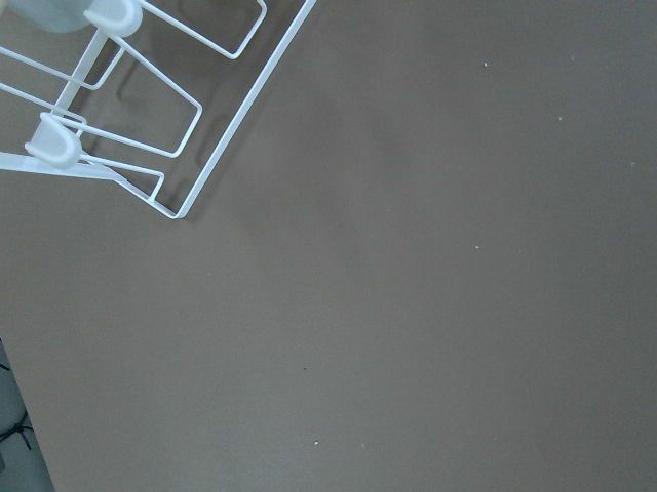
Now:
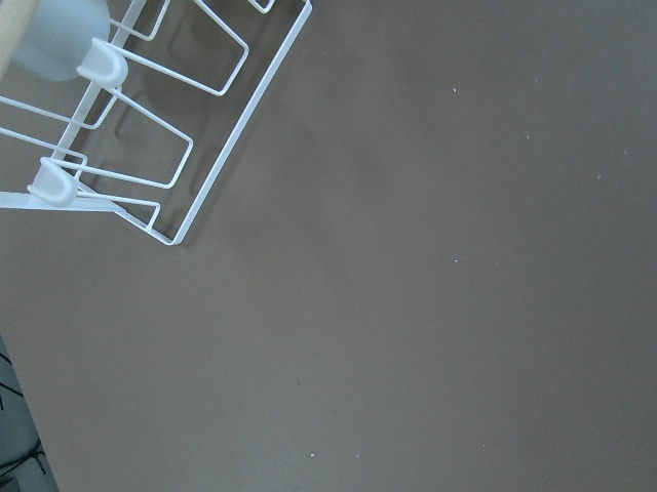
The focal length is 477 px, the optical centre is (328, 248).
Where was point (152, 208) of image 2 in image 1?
[156, 178]
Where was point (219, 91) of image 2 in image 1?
[232, 54]
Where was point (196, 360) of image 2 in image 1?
[197, 340]
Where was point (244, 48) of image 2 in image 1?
[262, 7]
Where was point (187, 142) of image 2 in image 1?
[196, 108]
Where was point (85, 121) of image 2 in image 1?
[86, 80]
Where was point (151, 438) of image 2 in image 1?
[147, 419]
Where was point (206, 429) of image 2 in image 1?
[206, 413]
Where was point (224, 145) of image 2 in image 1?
[235, 113]
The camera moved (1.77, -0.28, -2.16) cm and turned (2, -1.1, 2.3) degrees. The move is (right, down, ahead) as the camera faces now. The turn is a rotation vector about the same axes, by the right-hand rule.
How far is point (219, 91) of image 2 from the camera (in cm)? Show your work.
Match in image 1: (232, 54)
Lens distortion: small
Without the rotation = (232, 54) rotated by (-2, 1.1, -2.3) degrees = (235, 78)
Shift in x = 235 - 219 = 16 px
Pixels from centre = 235 - 328 = -93 px
Depth = (focal length * move right - pixels from centre * move ahead) / shift = (477 * 1.77 - (-93) * (-2.16)) / 16 = (844.29 - 200.88) / 16 = 643.41 / 16 = 40.2 cm
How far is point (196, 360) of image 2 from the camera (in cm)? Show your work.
Match in image 1: (197, 340)
Lens distortion: small
Without the rotation = (197, 340) rotated by (-2, 1.1, -2.3) degrees = (210, 362)
Shift in x = 210 - 196 = 14 px
Pixels from centre = 210 - 328 = -118 px
Depth = (focal length * move right - pixels from centre * move ahead) / shift = (477 * 1.77 - (-118) * (-2.16)) / 14 = (844.29 - 254.88) / 14 = 589.41 / 14 = 42.1 cm
